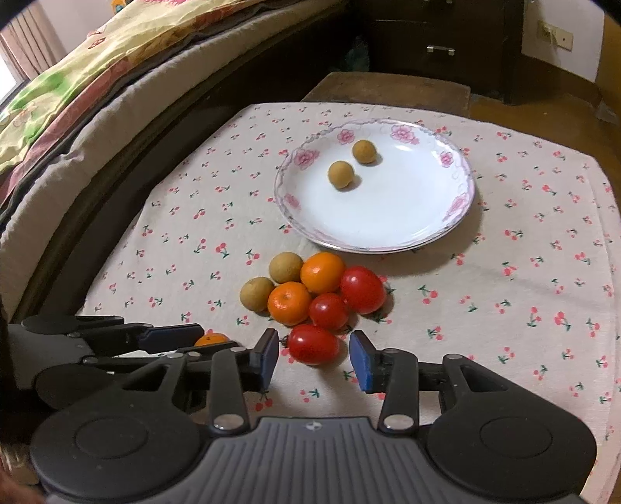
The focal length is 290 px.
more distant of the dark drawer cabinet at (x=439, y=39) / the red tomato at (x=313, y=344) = the dark drawer cabinet
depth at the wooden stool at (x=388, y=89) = 16.5 inches
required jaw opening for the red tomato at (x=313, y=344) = 1.5 inches
